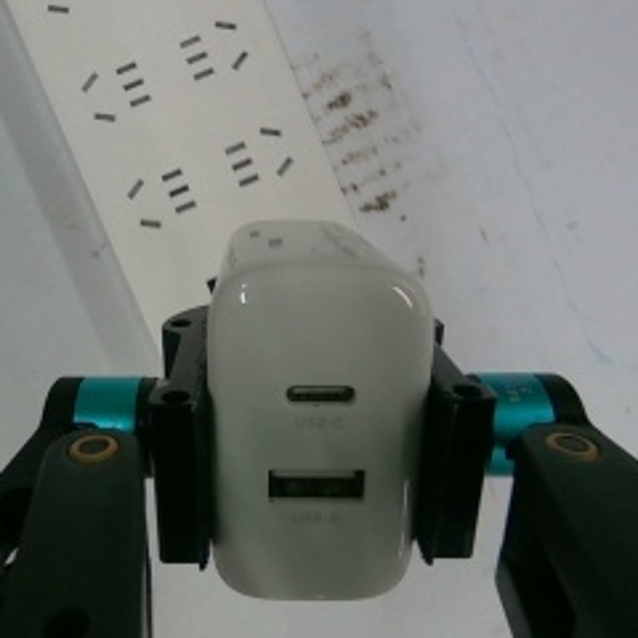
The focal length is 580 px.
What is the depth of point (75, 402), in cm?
8.5
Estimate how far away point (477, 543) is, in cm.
24.8
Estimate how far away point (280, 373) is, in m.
0.080
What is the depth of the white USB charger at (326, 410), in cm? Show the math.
Real size: about 2.9 cm
Opposite edges: (213, 410), (421, 410)
Size in pixels = 421 - 213 = 208 px
Depth = focal length * real size / size in pixels = 580 * 2.9 / 208 = 8.1 cm
